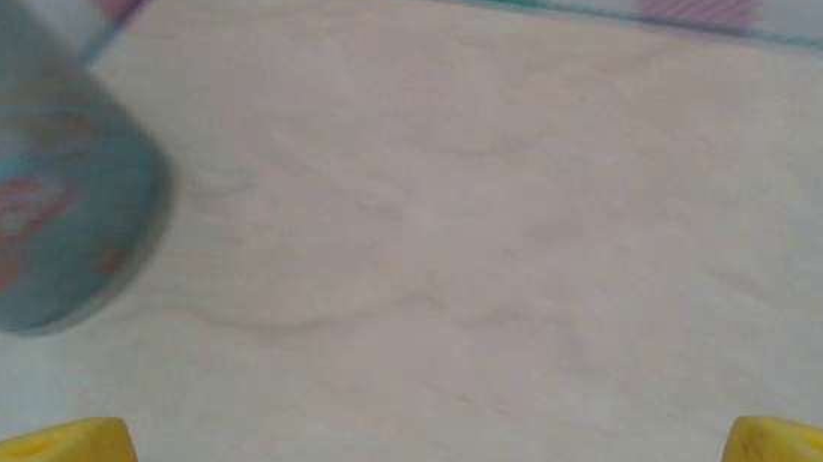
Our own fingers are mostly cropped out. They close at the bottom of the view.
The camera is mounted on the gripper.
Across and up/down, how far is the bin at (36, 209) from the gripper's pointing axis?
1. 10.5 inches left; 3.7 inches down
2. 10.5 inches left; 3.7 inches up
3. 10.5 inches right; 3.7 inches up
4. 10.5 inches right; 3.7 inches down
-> 1
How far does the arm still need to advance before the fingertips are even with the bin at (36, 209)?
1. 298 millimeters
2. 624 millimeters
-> 1
